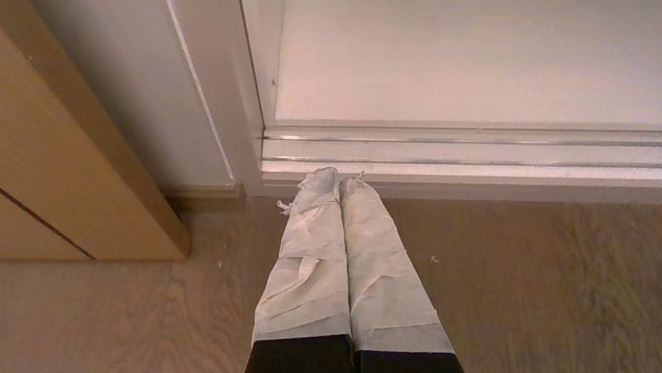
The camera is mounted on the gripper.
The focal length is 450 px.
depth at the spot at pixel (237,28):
54.1 centimetres
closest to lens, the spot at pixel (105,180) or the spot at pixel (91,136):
the spot at pixel (91,136)
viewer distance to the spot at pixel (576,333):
71.2 centimetres
